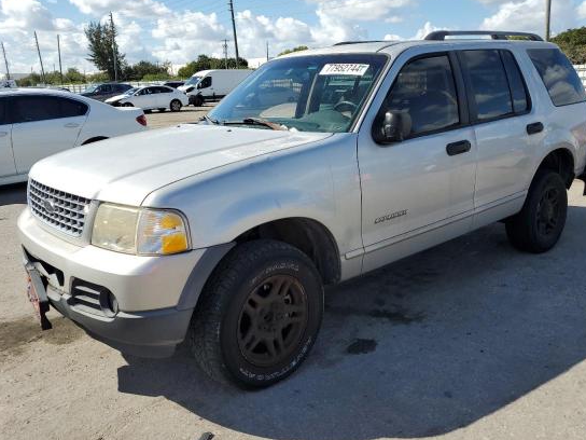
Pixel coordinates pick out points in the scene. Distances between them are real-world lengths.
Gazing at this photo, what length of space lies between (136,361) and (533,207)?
3425 mm

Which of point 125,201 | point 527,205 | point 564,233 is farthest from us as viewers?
point 564,233

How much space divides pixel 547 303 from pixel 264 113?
8.02 ft

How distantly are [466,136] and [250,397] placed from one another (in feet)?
7.63

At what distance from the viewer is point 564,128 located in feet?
16.0

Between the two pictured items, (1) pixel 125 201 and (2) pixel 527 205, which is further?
(2) pixel 527 205

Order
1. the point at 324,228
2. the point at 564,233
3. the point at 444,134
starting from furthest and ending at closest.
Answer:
the point at 564,233 → the point at 444,134 → the point at 324,228

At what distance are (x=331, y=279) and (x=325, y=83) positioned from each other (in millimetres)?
1360

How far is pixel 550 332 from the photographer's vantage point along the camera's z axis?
11.7ft

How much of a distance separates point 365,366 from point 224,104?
2.26 m

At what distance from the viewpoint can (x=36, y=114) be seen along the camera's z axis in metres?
8.62

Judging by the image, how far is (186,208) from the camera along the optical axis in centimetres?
260

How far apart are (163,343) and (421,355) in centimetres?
156

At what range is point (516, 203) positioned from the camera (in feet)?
15.1

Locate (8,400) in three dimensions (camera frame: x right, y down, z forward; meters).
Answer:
(-1.54, 0.98, 3.09)

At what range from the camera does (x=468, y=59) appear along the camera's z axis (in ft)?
13.6

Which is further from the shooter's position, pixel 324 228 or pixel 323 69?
pixel 323 69

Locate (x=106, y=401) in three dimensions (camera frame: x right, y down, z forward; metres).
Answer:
(-1.00, 0.97, 3.04)

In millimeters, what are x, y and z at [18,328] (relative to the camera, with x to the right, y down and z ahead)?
(-1912, 754, 3973)

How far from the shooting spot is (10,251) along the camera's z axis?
5726mm

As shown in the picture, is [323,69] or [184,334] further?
[323,69]

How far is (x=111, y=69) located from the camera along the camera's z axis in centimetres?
7641

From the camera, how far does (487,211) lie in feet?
14.1
